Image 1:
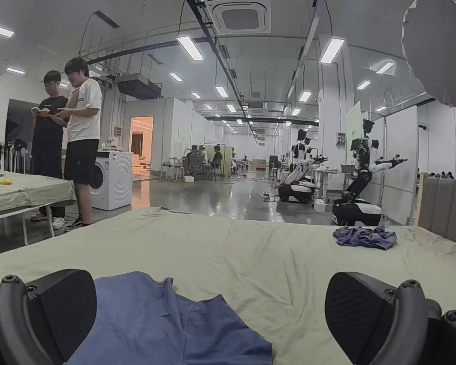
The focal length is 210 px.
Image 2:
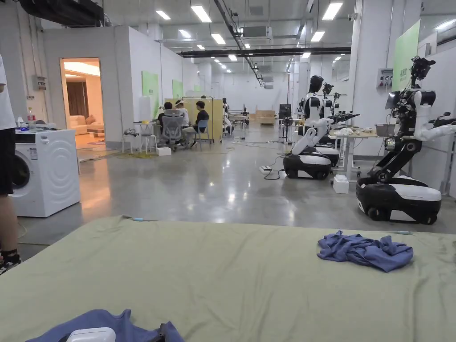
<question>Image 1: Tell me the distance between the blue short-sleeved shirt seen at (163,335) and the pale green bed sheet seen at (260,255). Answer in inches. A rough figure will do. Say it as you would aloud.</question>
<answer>twenty inches</answer>
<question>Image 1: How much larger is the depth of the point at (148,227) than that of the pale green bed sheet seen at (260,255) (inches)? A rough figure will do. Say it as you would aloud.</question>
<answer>eight inches</answer>
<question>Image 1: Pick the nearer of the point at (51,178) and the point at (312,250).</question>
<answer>the point at (312,250)</answer>
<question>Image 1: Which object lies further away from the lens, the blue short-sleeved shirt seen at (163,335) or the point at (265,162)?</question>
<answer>the point at (265,162)</answer>
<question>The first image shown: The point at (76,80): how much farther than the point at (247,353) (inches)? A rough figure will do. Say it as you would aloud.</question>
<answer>forty-six inches</answer>
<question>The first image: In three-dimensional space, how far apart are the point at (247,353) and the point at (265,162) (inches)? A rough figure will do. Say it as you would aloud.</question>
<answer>three hundred twenty-three inches</answer>
